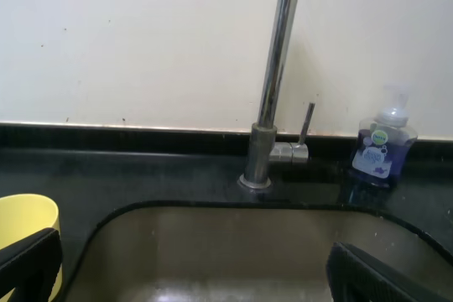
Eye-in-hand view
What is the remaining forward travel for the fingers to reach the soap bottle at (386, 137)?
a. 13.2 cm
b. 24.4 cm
b
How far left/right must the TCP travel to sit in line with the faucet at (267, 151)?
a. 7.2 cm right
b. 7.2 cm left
a
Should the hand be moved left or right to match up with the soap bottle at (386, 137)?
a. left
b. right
b
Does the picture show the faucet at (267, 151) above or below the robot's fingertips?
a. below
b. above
b
